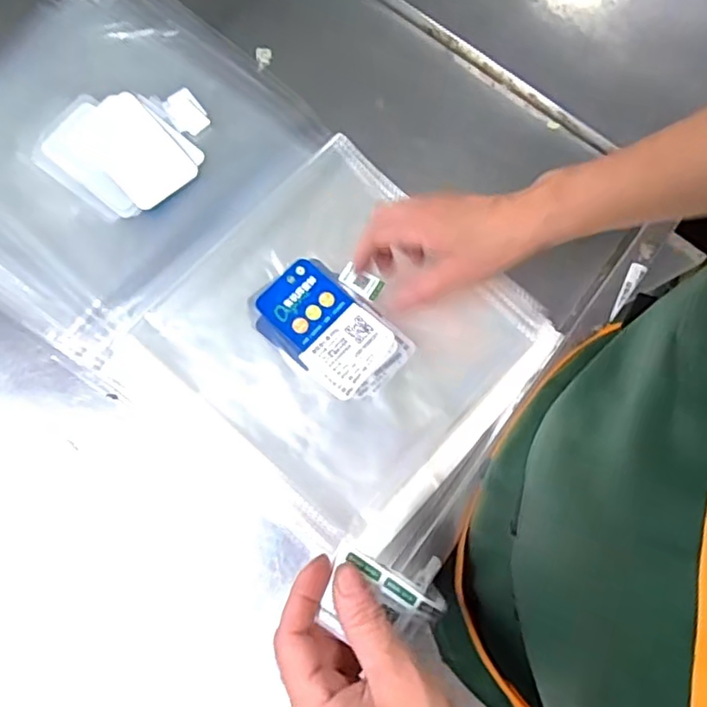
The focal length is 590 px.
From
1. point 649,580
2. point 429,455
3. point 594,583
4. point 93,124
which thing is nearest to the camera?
point 649,580

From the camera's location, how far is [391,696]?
0.821 ft

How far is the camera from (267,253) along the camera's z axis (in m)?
0.51

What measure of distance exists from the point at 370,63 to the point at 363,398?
328 mm

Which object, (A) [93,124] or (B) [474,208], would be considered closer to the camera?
(B) [474,208]

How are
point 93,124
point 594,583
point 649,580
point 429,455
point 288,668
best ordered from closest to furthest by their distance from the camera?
point 649,580 < point 594,583 < point 288,668 < point 429,455 < point 93,124

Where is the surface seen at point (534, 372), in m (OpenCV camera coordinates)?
(0.146, 0.015, 0.479)

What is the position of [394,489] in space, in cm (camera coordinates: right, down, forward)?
(3.2, 10.7, 46.9)

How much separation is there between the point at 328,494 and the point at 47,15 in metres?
0.51

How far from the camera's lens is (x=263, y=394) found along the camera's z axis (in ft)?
1.56

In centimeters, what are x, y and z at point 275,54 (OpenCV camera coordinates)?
(-7.3, -28.0, 55.7)

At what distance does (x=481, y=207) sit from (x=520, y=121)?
0.23 metres

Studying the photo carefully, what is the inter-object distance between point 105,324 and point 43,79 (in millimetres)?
244

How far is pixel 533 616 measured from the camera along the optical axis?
0.26 meters

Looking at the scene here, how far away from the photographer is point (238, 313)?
49.1 centimetres

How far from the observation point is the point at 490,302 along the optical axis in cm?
50.2

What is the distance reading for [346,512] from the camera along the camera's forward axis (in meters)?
0.46

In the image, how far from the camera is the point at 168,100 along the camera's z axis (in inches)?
20.87

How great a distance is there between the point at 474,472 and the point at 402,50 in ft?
1.34

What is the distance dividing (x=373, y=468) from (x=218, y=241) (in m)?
0.23

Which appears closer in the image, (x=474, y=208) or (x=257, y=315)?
(x=474, y=208)

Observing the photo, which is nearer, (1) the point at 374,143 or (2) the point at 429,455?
(2) the point at 429,455

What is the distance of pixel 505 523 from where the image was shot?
382mm
